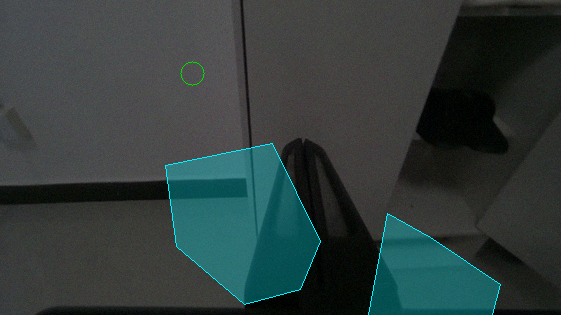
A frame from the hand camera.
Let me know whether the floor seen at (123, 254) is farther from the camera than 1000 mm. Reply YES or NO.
NO.

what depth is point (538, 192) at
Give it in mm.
531 mm.

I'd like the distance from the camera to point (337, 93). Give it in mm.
391 mm.

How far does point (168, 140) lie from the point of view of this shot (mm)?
764 mm.

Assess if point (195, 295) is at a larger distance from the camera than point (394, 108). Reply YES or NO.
YES.

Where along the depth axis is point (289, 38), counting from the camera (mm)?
337 mm.

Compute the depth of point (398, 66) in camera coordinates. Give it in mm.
377 mm.

